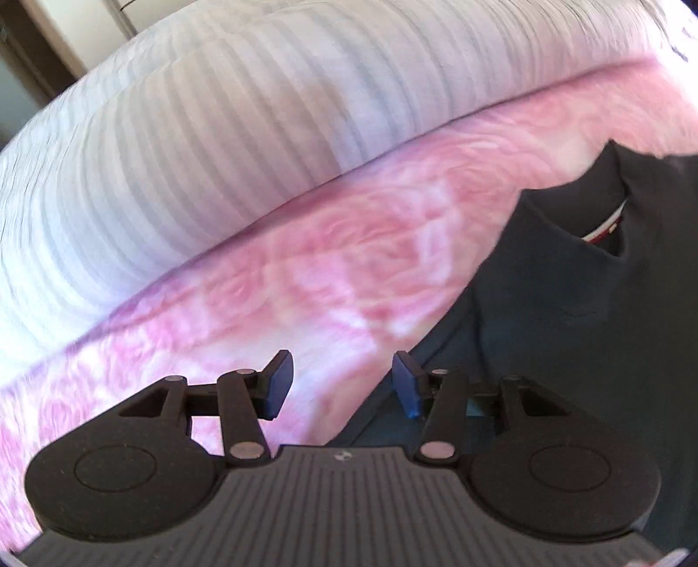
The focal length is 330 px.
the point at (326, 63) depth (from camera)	16 cm
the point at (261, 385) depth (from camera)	10 cm
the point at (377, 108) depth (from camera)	19 cm
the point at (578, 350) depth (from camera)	13 cm
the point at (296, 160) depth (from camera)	19 cm
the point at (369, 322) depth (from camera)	18 cm
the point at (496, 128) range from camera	21 cm
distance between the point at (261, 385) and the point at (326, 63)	18 cm
